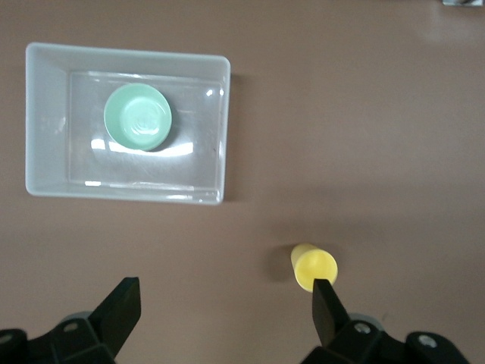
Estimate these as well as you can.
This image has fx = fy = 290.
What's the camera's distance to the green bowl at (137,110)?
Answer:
approx. 56.4cm
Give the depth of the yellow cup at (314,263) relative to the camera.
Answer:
approx. 52.6cm
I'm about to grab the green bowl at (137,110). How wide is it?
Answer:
approx. 12.8cm
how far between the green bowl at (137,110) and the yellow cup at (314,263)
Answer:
approx. 43.8cm
